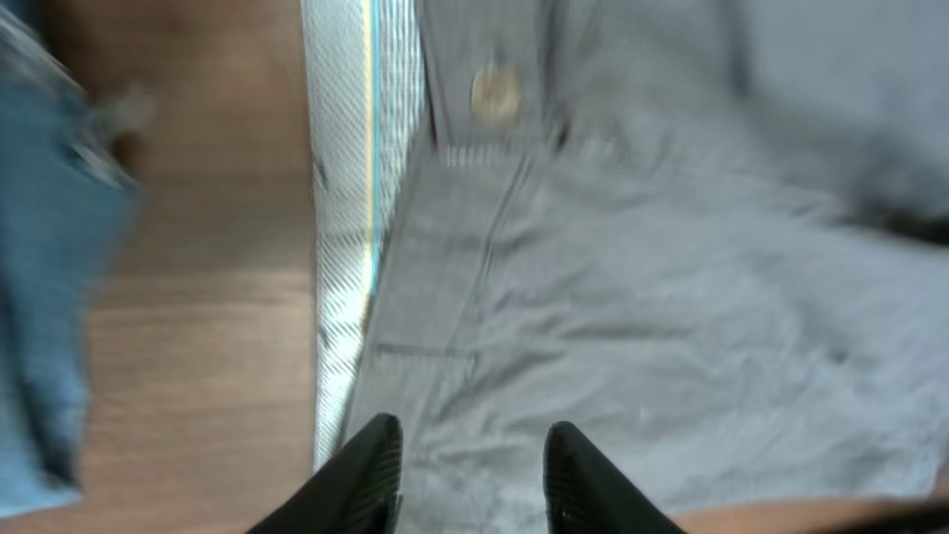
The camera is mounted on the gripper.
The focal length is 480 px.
Input: Set the gripper width for the button: how wide is it in centimetres?
Output: 1.8 centimeters.
Input: For the log: distance between the grey cloth @ (663, 282) and the button @ (496, 88)?
(A) 8.7 centimeters
(B) 5.6 centimeters
(C) 13.4 centimeters
Output: C
